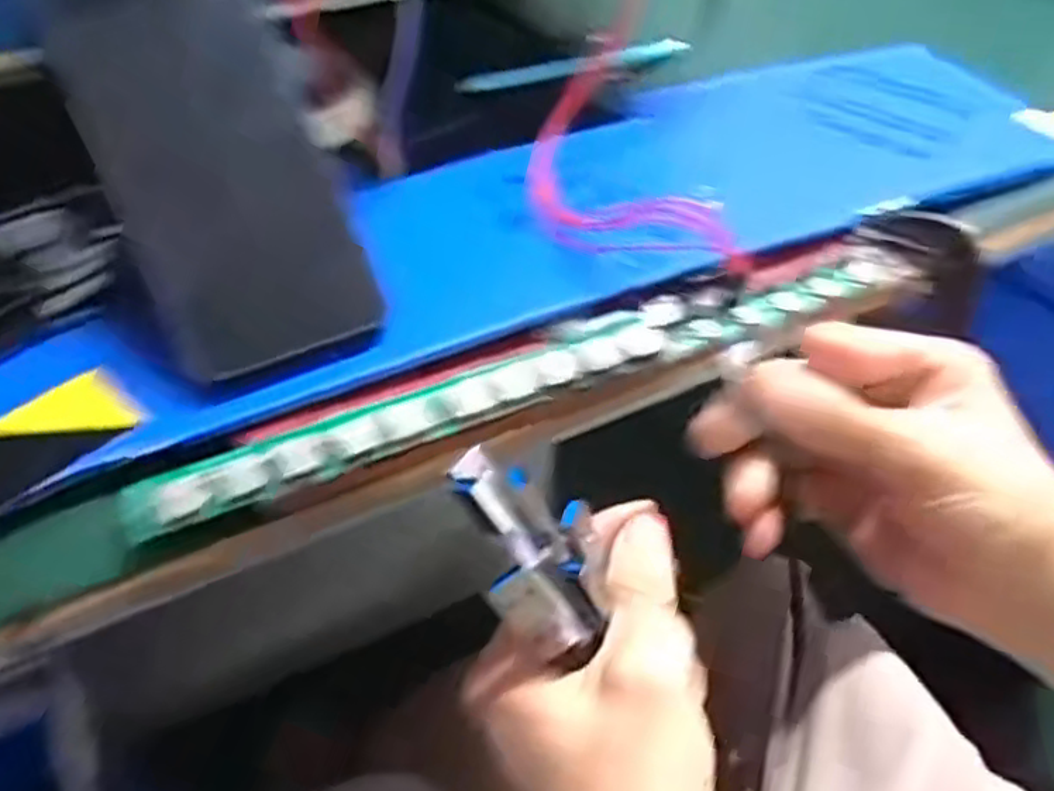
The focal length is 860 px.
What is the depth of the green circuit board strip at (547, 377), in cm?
32.9
